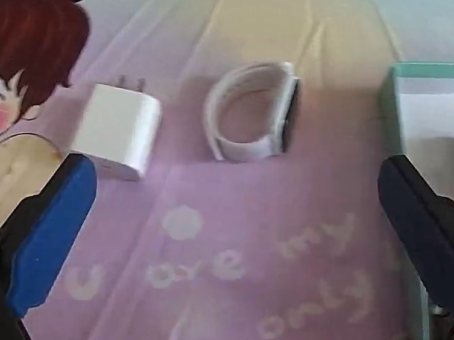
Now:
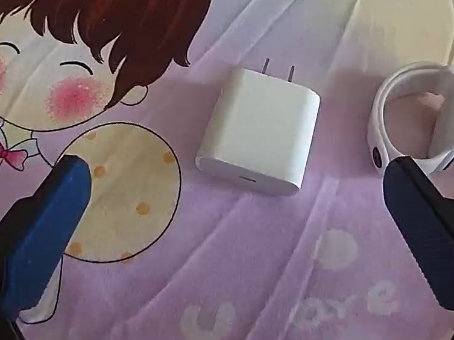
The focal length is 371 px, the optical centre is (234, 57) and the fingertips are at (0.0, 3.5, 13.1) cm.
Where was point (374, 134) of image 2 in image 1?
[206, 126]
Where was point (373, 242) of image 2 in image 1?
[216, 217]
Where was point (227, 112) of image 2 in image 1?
[81, 119]
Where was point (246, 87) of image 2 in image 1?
[96, 98]
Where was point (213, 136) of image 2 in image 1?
[73, 135]
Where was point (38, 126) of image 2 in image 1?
out of view
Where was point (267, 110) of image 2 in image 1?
[111, 115]
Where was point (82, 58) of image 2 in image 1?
out of view
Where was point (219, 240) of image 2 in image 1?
[91, 217]
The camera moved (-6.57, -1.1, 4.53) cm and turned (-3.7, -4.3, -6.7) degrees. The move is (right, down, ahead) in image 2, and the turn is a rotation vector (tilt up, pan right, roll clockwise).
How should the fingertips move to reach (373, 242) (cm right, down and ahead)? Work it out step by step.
In image 1: (216, 217)
Lens distortion: too large to triangulate
Depth by eye: about 14.0 cm
Right of the camera: about 6.1 cm
Down from the camera: about 8.1 cm
From the fingertips = (right, down, depth) - fingertips = (6.1, 8.1, 14.0) - (0.0, 3.5, 13.1) = (6.1, 4.6, 0.9) cm
Would closing now pinch that exact spot? no
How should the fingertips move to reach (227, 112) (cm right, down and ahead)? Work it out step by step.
In image 1: (81, 119)
Lens distortion: too large to triangulate
Depth by eye: about 14.6 cm
Right of the camera = (x - centre x) * depth / focal length = (227 - 234) * 14.6 / 371 = -0.3 cm
Down from the camera = (y - centre y) * depth / focal length = (112 - 57) * 14.6 / 371 = 2.2 cm
From the fingertips = (right, down, depth) - fingertips = (-0.3, 2.2, 14.6) - (0.0, 3.5, 13.1) = (-0.3, -1.3, 1.5) cm
Would closing now pinch that exact spot? no
